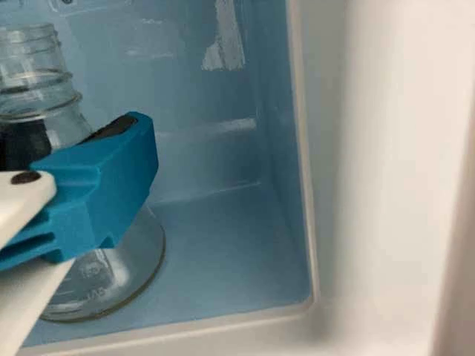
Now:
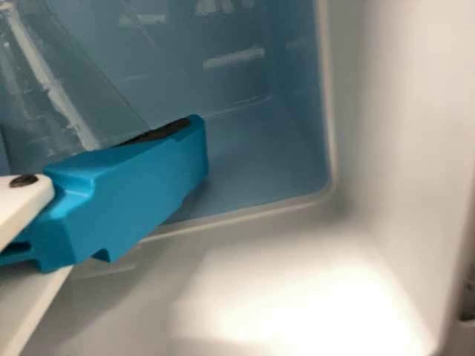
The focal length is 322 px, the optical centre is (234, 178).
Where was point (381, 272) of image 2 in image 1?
out of view
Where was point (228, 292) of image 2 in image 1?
out of view
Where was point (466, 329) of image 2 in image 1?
out of view
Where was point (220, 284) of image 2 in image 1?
out of view
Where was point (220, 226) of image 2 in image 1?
[204, 336]
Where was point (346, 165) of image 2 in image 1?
[324, 286]
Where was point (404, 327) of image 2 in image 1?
out of view
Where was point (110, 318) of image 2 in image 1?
out of view
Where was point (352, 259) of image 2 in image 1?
out of view
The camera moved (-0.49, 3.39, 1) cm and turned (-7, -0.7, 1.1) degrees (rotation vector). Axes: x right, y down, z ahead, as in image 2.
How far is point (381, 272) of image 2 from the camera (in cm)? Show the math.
Match in image 1: out of view, so can't triangulate
Estimated depth ≈ 11.1 cm
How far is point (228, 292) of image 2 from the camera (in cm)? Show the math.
Match in image 1: out of view, so can't triangulate
Estimated depth ≈ 12.6 cm
